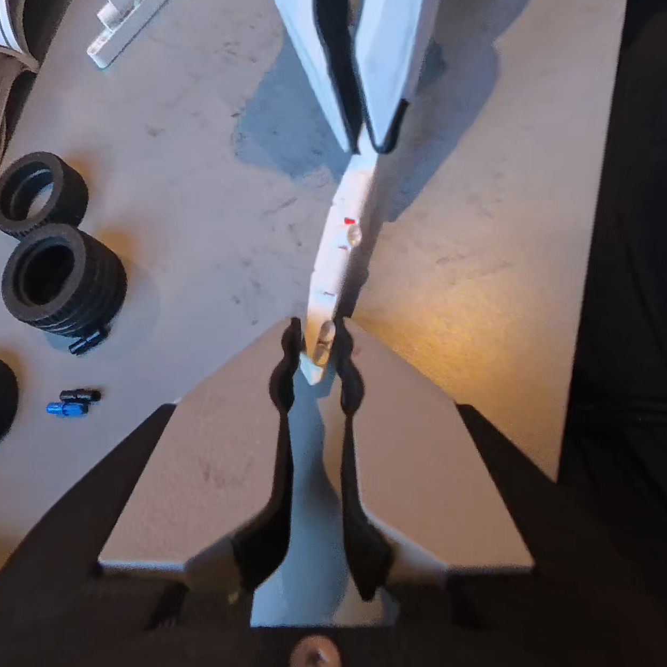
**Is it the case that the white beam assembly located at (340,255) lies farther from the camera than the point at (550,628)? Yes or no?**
Yes.

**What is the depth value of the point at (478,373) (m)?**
Its depth is about 0.140 m.

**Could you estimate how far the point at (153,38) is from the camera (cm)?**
22.6 cm or so.

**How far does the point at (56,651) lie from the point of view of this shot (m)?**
Roughly 0.050 m from the viewpoint.

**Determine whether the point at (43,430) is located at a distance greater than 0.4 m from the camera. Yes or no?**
No.

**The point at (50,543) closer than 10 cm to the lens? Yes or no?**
Yes.

